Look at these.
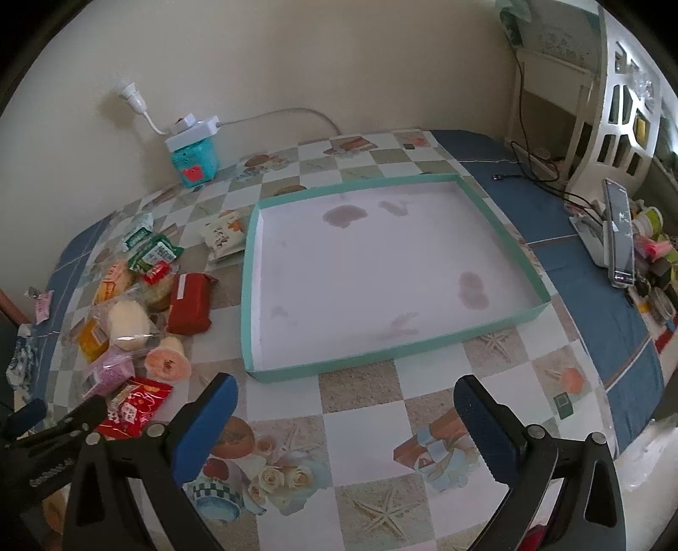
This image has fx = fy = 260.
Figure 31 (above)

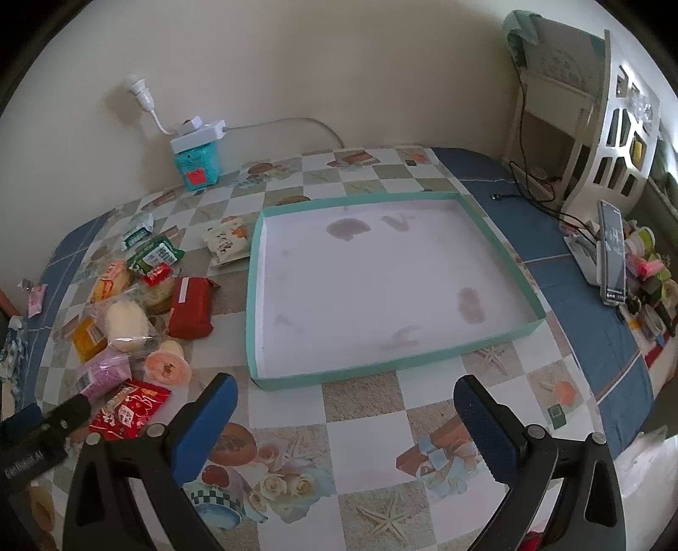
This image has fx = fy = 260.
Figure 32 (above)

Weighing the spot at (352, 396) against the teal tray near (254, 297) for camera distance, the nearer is the spot at (352, 396).
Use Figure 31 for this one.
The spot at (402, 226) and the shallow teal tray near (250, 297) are 196 mm apart.
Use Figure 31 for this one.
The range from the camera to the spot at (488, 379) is 198 mm.
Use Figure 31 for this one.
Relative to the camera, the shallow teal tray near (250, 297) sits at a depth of 245 mm.
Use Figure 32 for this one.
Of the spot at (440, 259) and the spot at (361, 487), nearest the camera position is the spot at (361, 487).
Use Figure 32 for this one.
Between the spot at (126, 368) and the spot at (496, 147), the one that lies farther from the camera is the spot at (496, 147).
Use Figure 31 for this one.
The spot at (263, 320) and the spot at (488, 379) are 218 mm apart.
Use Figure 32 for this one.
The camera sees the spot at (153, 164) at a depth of 429 mm.
